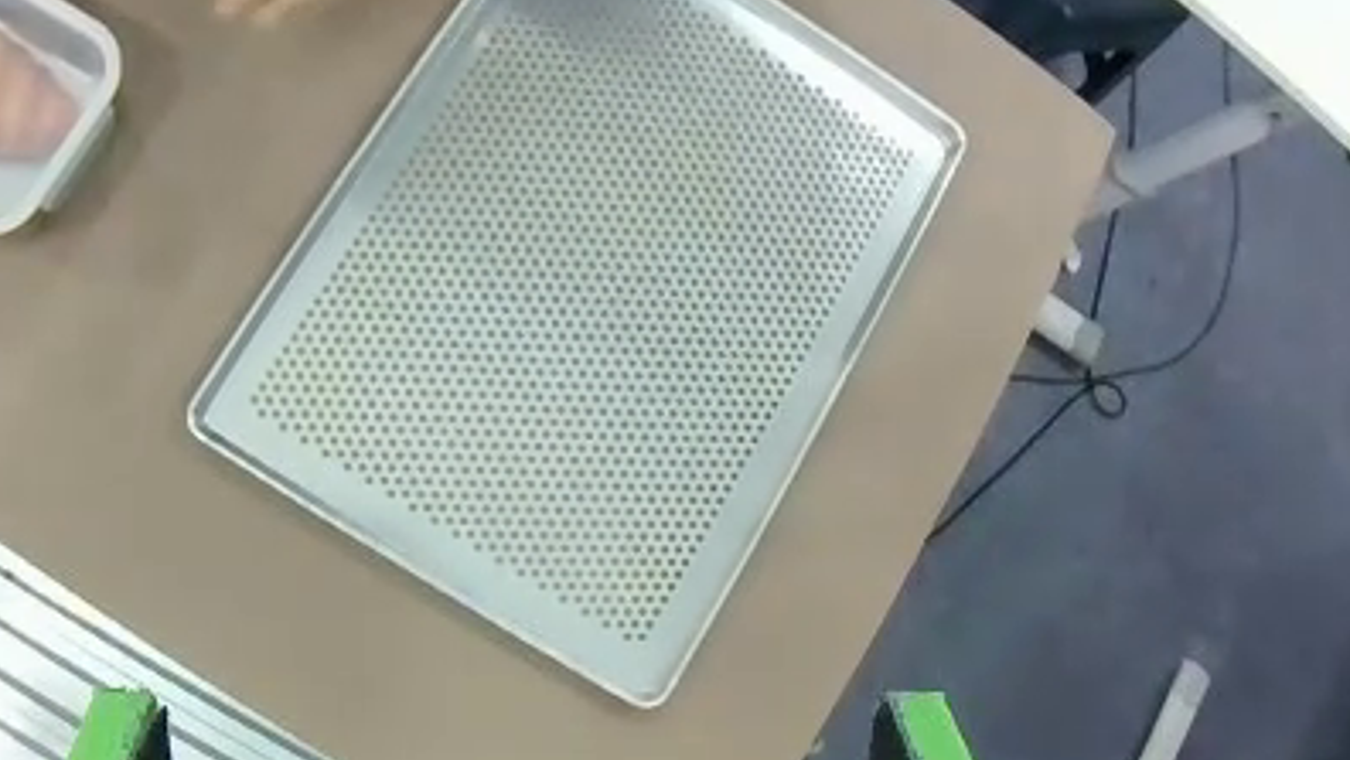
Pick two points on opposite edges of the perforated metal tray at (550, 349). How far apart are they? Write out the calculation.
Real size ~ 30.8 cm
Edges: (364, 143), (819, 425)
Size in the image = sqrt((819 - 364)**2 + (425 - 143)**2) = 535 px
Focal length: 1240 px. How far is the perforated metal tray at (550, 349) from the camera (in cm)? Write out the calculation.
Distance from the camera = focal length * real size / size in the image = 1240 * 30.8 / 535 = 71.4 cm
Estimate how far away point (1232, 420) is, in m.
1.741
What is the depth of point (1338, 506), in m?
1.756
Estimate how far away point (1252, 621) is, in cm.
170.7
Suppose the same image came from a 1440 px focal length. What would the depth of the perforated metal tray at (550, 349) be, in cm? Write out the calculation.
Distance from the camera = focal length * real size / size in the image = 1440 * 30.8 / 535 = 82.9 cm
